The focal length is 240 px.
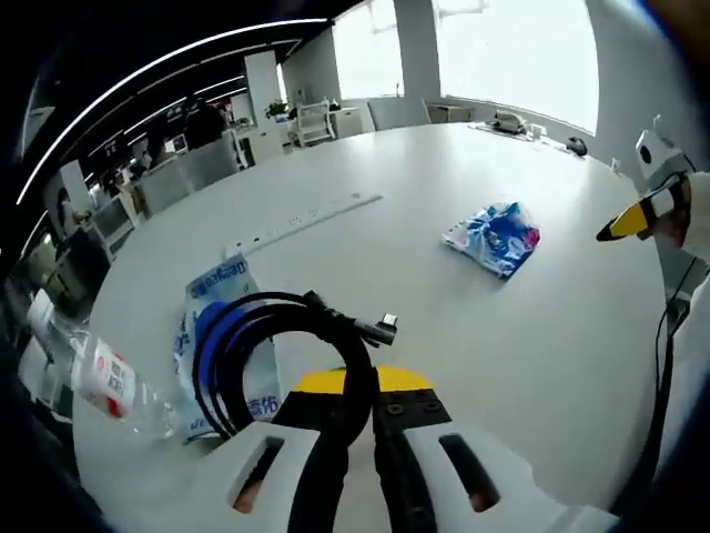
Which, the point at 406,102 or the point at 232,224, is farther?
the point at 406,102

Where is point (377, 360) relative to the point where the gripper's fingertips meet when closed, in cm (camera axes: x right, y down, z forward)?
(1.6, 3.1, 6.3)

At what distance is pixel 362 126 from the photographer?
310.8cm

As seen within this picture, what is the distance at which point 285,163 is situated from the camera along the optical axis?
705 millimetres

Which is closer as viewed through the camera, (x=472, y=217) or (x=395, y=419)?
(x=395, y=419)

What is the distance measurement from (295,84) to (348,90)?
2236mm

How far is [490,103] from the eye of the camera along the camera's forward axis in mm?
1649

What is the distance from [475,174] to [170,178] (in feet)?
3.504

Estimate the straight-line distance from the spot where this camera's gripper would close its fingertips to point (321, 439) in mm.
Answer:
70

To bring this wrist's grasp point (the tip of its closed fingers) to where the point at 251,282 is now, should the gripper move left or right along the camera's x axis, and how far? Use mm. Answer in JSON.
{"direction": "left", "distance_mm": 125}

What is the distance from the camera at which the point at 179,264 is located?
1.094ft

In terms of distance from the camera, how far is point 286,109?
275.7 centimetres

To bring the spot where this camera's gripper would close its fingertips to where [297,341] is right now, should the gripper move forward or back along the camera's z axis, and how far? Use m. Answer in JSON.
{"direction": "forward", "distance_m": 0.084}

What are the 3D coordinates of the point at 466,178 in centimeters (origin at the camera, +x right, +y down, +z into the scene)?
(23.3, -19.0, 46.2)

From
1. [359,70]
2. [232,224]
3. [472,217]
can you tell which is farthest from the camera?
[359,70]

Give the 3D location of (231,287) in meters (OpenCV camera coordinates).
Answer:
(-0.155, 0.028, 0.246)

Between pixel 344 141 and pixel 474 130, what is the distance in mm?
702

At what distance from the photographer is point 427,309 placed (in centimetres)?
22.1

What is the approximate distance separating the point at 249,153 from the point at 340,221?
2.841m

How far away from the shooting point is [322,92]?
12.995 ft

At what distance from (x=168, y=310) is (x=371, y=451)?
12.67 inches

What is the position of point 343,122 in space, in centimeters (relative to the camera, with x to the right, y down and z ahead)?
(-26.2, -197.1, 285.7)

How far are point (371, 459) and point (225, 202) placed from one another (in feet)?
2.001

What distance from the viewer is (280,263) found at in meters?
0.300

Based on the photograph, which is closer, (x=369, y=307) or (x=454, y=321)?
(x=454, y=321)

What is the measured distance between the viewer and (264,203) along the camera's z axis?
1.515 ft

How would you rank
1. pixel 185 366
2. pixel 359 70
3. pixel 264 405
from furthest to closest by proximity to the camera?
pixel 359 70 > pixel 185 366 > pixel 264 405
